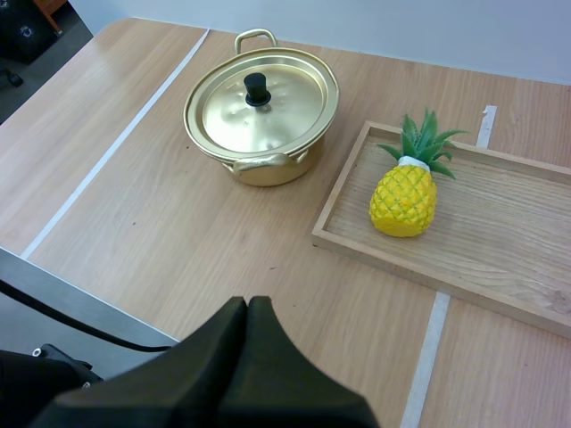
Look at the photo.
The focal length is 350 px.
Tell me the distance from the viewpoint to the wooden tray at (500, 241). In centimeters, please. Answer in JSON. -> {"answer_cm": 32.8}
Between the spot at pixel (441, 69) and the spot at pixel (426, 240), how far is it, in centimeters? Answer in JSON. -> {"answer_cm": 26.7}
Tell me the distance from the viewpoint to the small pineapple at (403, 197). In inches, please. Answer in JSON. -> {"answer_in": 11.8}
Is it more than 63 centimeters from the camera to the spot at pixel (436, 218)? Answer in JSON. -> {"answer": false}
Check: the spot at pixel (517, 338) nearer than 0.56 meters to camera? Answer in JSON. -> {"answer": true}
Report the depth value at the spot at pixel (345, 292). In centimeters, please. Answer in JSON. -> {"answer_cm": 33.3}
